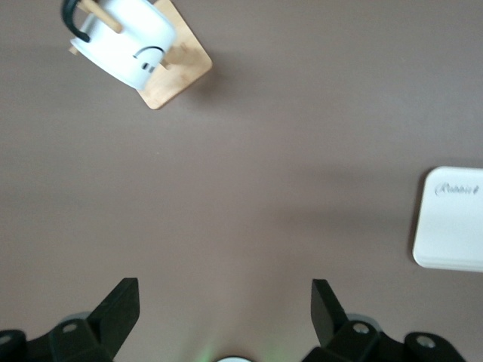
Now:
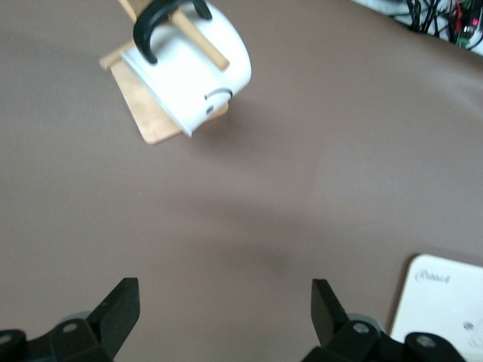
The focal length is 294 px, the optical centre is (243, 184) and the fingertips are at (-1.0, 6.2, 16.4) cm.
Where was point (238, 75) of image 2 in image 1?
[156, 32]
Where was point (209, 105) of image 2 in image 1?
[143, 62]
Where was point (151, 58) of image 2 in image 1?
[83, 38]
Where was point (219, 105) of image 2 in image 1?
[154, 60]
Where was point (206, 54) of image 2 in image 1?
[106, 23]
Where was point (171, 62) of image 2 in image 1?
[101, 37]
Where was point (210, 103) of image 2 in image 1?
[143, 61]
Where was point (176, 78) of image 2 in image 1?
[107, 47]
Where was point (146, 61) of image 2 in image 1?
[83, 41]
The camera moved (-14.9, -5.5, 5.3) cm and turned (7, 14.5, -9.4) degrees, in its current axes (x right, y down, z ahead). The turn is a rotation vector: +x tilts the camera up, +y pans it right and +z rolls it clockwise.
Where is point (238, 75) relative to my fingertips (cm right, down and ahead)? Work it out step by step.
Match in image 1: (156, 32)
Lens distortion: small
Without the rotation = (156, 32) rotated by (-7, -14.5, 9.4) degrees = (101, 44)
Shift in x = 101 - 238 = -137 px
Pixels from centre = 101 - 243 = -142 px
Depth = (focal length * move right - pixels from centre * move ahead) / shift = (294 * (-14.9) - (-142) * 5.3) / (-137) = (-4380.6 - (-752.6)) / (-137) = -3628 / (-137) = 26.5 cm
Right of the camera = (x - centre x) * depth / focal length = (238 - 243) * 26.5 / 294 = -0.5 cm
Down from the camera = (y - centre y) * depth / focal length = (75 - 184) * 26.5 / 294 = -9.8 cm
From the fingertips = (right, down, depth) - fingertips = (-0.5, -9.8, 26.5) - (-1.0, 6.2, 16.4) = (0.5, -16.0, 10.1) cm
Between the fingers? no
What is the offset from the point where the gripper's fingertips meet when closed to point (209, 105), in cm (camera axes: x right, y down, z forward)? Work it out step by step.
Match in image 1: (143, 62)
Lens distortion: small
Without the rotation = (143, 62) rotated by (-7, -14.5, 9.4) degrees = (79, 69)
Shift in x = 79 - 209 = -130 px
Pixels from centre = 79 - 243 = -164 px
Depth = (focal length * move right - pixels from centre * move ahead) / shift = (294 * (-14.9) - (-164) * 5.3) / (-130) = (-4380.6 - (-869.2)) / (-130) = -3511.4 / (-130) = 27.0 cm
Right of the camera = (x - centre x) * depth / focal length = (209 - 243) * 27.0 / 294 = -3.1 cm
Down from the camera = (y - centre y) * depth / focal length = (105 - 184) * 27.0 / 294 = -7.3 cm
From the fingertips = (right, down, depth) - fingertips = (-3.1, -7.3, 27.0) - (-1.0, 6.2, 16.4) = (-2.1, -13.5, 10.6) cm
Between the fingers? no
